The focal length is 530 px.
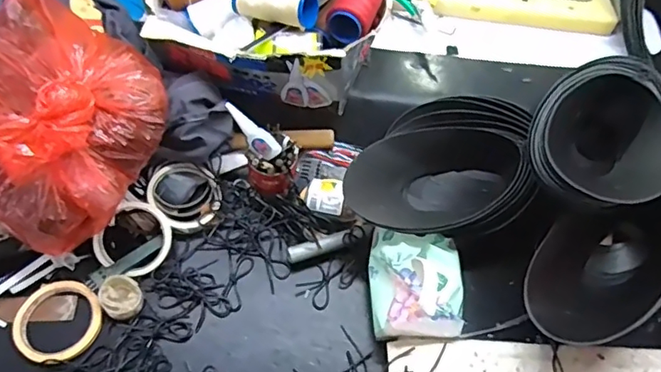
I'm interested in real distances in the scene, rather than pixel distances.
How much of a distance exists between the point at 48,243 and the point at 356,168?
0.379 meters

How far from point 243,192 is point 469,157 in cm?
31.3

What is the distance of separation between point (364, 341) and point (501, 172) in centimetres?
30.9

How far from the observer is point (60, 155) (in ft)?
1.765

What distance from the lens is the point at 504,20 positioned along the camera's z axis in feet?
2.710

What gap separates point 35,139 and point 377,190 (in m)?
0.382

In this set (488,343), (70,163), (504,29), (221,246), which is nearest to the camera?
(70,163)

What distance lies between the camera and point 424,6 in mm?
789

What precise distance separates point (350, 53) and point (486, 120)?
20.2 cm

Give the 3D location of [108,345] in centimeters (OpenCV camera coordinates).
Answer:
(-25.5, 18.3, 60.9)

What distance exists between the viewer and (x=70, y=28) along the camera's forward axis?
607 mm

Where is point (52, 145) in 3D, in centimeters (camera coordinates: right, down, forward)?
(-27.7, -4.0, 52.8)

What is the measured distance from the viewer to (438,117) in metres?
0.692

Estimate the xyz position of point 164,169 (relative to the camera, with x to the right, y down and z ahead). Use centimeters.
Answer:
(-21.7, -2.2, 69.3)

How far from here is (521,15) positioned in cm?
82.7

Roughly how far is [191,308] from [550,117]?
0.468m

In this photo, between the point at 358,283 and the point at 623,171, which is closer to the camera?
the point at 623,171

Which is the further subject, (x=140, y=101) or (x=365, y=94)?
(x=365, y=94)

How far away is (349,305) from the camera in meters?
0.656

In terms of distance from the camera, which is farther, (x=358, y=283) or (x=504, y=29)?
(x=504, y=29)

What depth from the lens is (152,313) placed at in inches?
24.89

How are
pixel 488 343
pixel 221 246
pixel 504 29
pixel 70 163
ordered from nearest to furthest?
pixel 70 163 < pixel 488 343 < pixel 221 246 < pixel 504 29

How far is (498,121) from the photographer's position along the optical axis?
69.3cm
